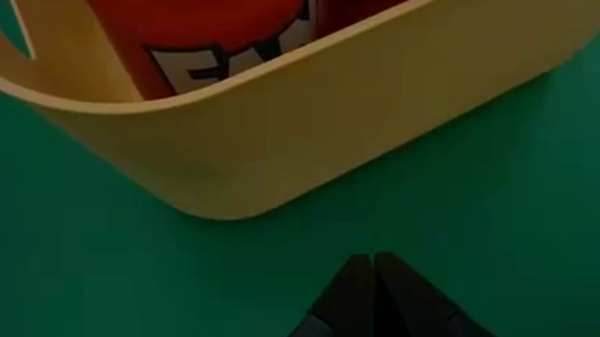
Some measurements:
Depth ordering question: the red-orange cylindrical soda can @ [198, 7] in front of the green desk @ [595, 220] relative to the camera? Yes.
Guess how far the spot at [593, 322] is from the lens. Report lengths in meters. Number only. 0.186
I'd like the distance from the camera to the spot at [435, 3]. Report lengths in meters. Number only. 0.102
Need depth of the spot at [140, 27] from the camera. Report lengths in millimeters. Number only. 116
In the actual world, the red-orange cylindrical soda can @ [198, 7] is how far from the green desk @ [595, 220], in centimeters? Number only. 19.7
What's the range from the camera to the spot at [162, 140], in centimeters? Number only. 10.8
